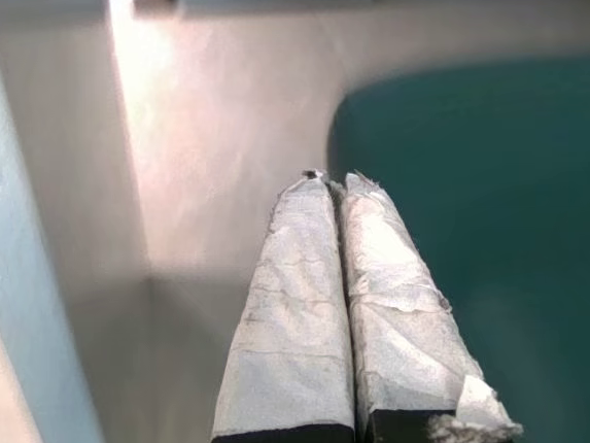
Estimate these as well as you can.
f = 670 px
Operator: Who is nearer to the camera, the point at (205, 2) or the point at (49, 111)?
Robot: the point at (49, 111)
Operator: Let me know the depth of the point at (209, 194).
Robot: approx. 4.3ft
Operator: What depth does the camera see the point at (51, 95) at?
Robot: approx. 1.3ft
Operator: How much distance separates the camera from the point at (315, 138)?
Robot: approx. 4.9ft
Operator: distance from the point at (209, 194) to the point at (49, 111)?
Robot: approx. 3.1ft
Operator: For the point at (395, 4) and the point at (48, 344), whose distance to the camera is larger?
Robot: the point at (395, 4)
